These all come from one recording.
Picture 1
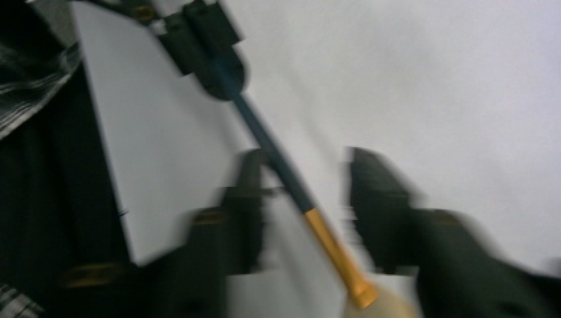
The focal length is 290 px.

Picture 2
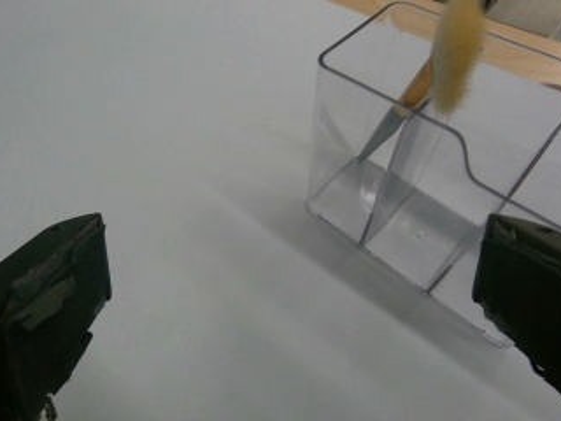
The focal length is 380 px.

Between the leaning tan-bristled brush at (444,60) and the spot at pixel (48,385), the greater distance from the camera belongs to the leaning tan-bristled brush at (444,60).
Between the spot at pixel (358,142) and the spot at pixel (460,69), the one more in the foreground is the spot at pixel (460,69).
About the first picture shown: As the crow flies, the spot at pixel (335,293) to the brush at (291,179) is 9 centimetres.
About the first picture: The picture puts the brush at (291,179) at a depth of 10 centimetres.
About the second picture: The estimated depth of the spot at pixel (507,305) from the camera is 8 centimetres.
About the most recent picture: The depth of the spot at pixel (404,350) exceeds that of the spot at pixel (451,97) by 9 centimetres.
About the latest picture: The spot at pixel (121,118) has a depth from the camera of 28 centimetres.
